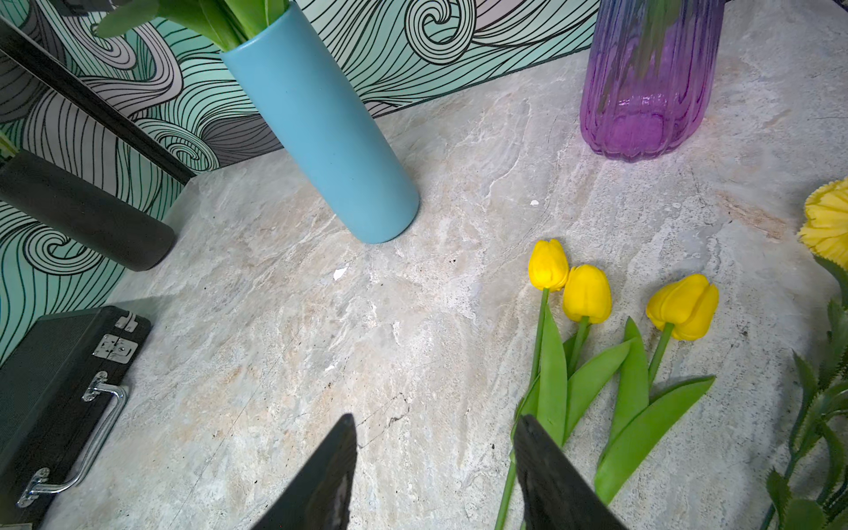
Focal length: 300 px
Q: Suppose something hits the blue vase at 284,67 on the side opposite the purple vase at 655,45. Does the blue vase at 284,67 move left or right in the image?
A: Right.
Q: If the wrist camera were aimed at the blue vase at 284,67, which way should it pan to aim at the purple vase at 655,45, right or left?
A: Right.
